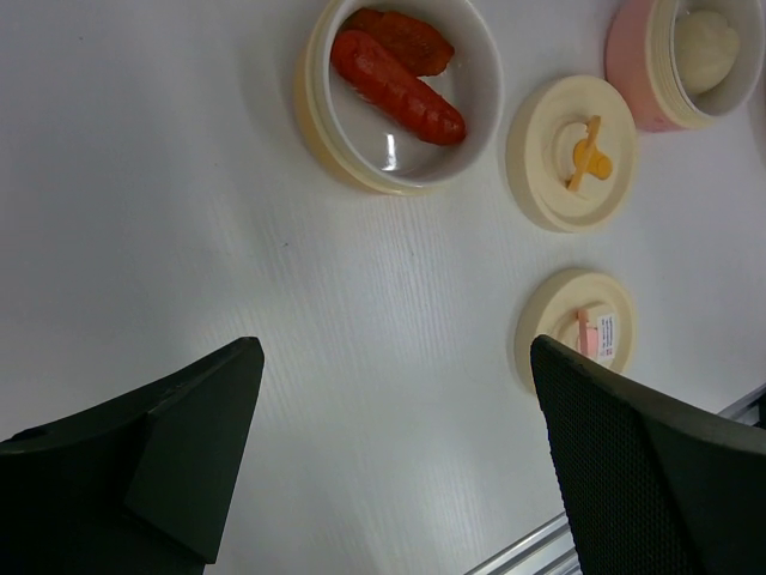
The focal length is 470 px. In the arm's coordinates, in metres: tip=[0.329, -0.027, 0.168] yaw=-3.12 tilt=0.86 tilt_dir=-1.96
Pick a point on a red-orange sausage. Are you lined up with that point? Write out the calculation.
Red-orange sausage: at (363, 62)
Spot straight below the gripper: (291, 295)
Gap right in the picture: about 0.027 m
Gap up in the picture: about 0.123 m
Picture right, in the arm's axes = (cos(yaw), sin(yaw)) = (cos(-3.12), sin(-3.12)) = (-1.000, -0.022)
Picture up, in the arm's axes = (-sin(yaw), cos(yaw)) = (0.022, -1.000)
Move = gap right * picture right + gap up * picture up = 0.027 * (-1.000, -0.022) + 0.123 * (0.022, -1.000) = (-0.024, -0.124) m
Goal = tip + move = (0.329, -0.027) + (-0.024, -0.124) = (0.305, -0.151) m
Length of the move = sqrt((-0.024)^2 + (-0.124)^2) = 0.126 m
Lined up (within 0.02 m)? 0.126 >= 0.02, so no
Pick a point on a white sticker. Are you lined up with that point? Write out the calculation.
White sticker: at (607, 322)
Spot straight below the gripper: (291, 295)
Gap right in the picture: about 0.257 m
Gap up in the picture: about -0.036 m
Picture right, in the arm's axes = (cos(yaw), sin(yaw)) = (cos(-3.12), sin(-3.12)) = (-1.000, -0.022)
Picture up, in the arm's axes = (-sin(yaw), cos(yaw)) = (0.022, -1.000)
Move = gap right * picture right + gap up * picture up = 0.257 * (-1.000, -0.022) + (-0.036) * (0.022, -1.000) = (-0.258, 0.030) m
Goal = tip + move = (0.329, -0.027) + (-0.258, 0.030) = (0.071, 0.003) m
Length of the move = sqrt((-0.258)^2 + 0.030^2) = 0.260 m
Lined up (within 0.02 m)? 0.260 >= 0.02, so no
